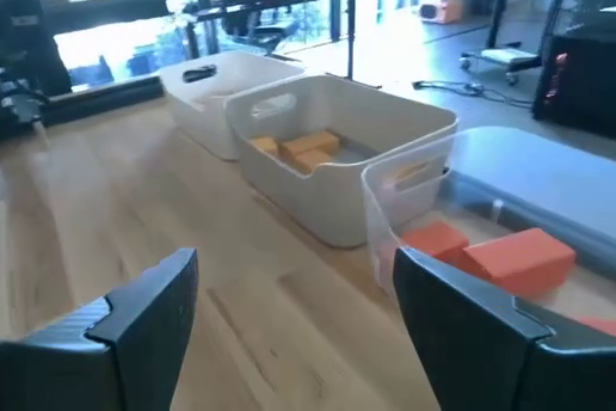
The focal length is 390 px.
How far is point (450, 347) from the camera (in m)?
0.079
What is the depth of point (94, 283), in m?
0.305
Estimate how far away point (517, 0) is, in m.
3.844
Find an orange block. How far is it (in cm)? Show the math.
Position in the image: (524, 261)
Endpoints: (487, 243), (565, 279)
Apparent size = sqrt((565 - 487)^2 + (279 - 243)^2) = 86 px
True size ≈ 5.4 cm
Depth = focal length * true size / apparent size = 390 * 5.4 / 86 = 24.5 cm
